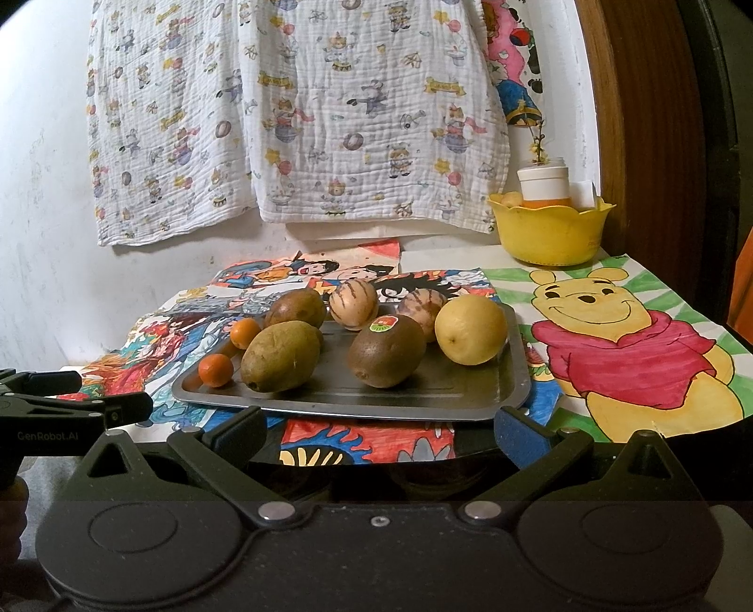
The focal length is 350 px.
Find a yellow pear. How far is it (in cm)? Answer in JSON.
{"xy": [471, 330], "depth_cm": 25.1}
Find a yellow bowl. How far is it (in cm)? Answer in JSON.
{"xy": [551, 235], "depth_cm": 44.0}
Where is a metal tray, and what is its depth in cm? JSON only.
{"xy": [471, 396], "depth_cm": 24.2}
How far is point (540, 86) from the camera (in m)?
0.495
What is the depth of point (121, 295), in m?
0.780
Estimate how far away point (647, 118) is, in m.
0.371
